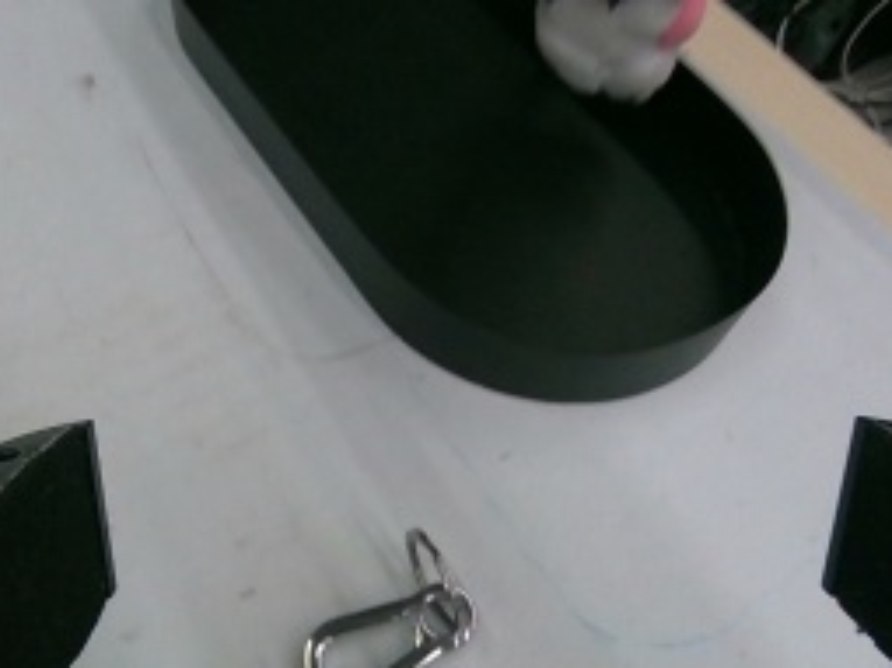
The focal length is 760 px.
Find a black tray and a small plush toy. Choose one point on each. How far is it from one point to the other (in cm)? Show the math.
Black tray: at (550, 225), depth ≈ 28.5 cm
Small plush toy: at (610, 40), depth ≈ 25.8 cm
Gap in the image plane ≈ 5.8 cm
Depth gap = 28.5 - 25.8 = 2.7 cm
Distance = √(gap in the image plane² + depth gap²) = √(5.8² + 2.7²) = 6.4 cm
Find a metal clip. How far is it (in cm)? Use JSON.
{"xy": [439, 606], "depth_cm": 21.0}
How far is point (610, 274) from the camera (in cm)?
27.6
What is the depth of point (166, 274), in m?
0.263
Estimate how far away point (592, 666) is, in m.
0.209
